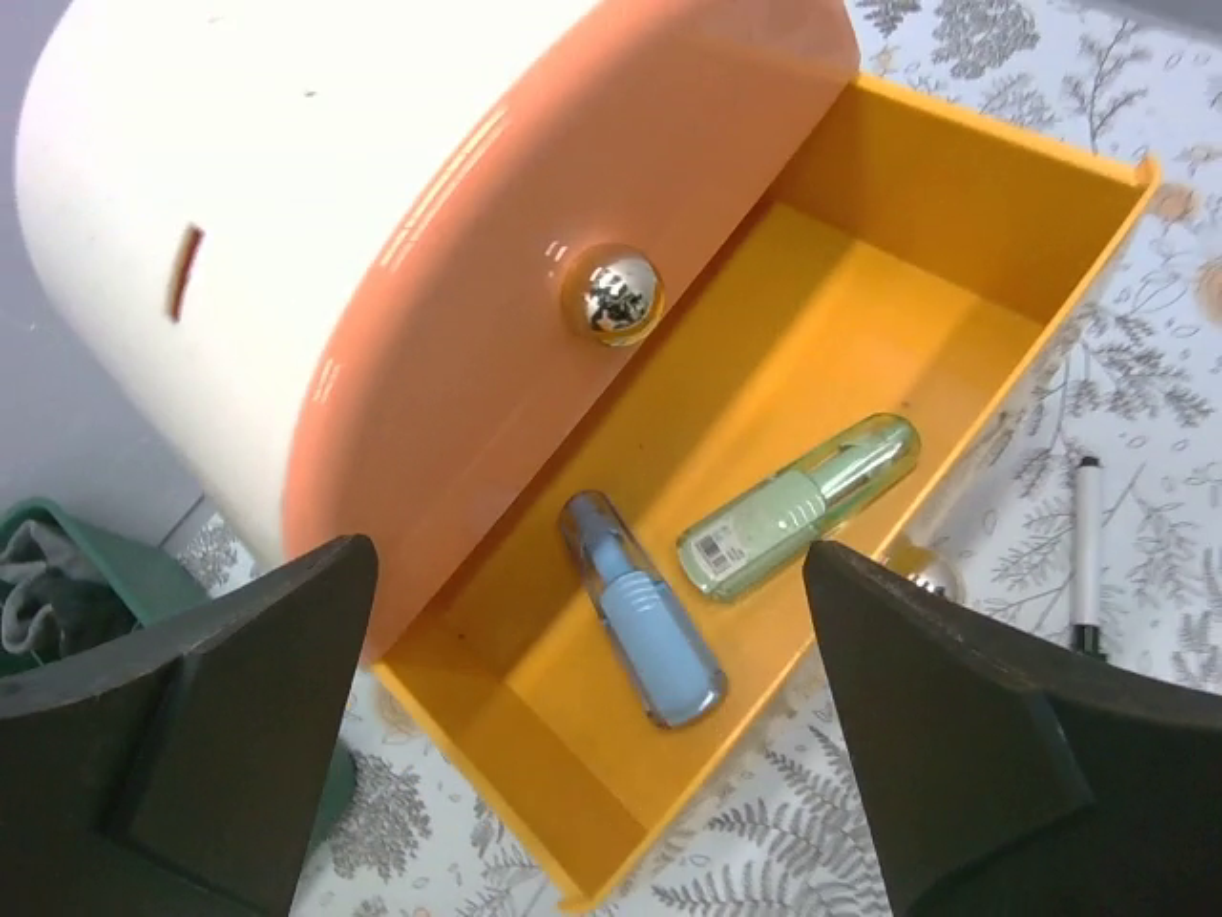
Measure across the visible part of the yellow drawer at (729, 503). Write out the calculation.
Real span ≈ 21.5 cm
Opposite edges: (488, 799), (1030, 135)
Span in pixels = √((1030 - 488)² + (799 - 135)²) = 857 px
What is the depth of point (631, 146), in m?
0.158
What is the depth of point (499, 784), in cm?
18.2
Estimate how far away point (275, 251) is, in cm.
14.8
